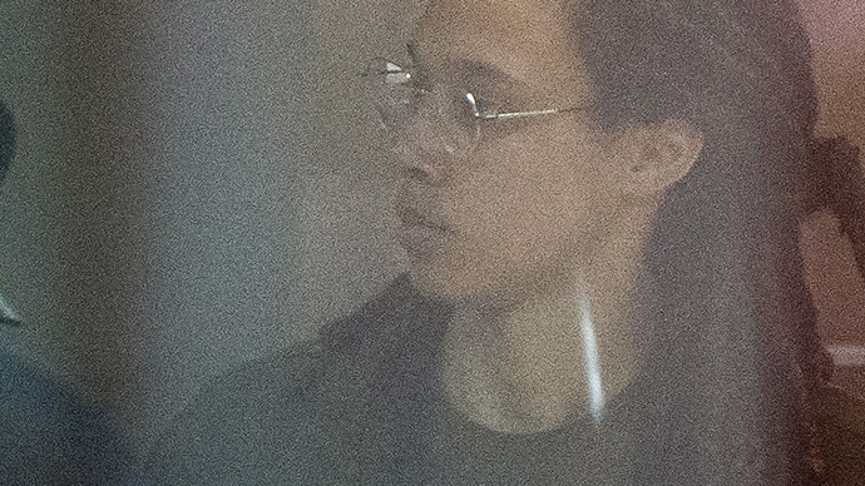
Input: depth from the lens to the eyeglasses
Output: approximately 1.74 meters
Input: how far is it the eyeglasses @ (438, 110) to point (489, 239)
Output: approximately 0.08 meters
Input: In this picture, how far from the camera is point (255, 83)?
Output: approximately 1.80 meters
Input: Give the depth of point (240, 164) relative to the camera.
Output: approximately 1.80 meters
